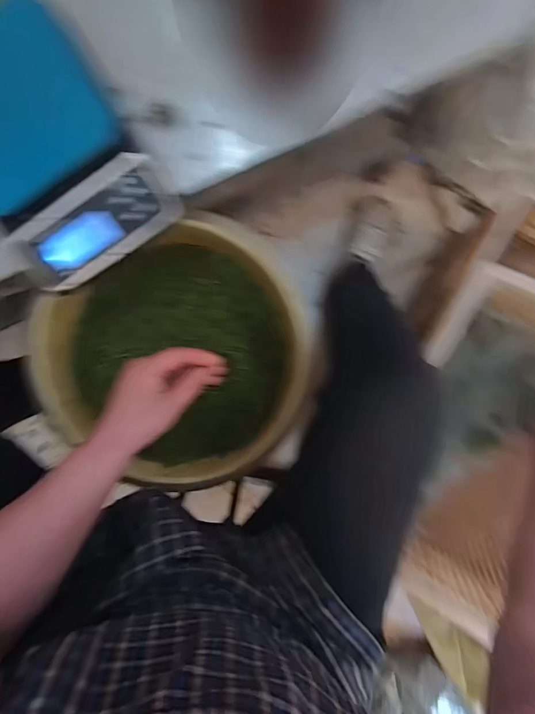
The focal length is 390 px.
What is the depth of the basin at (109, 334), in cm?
55.0
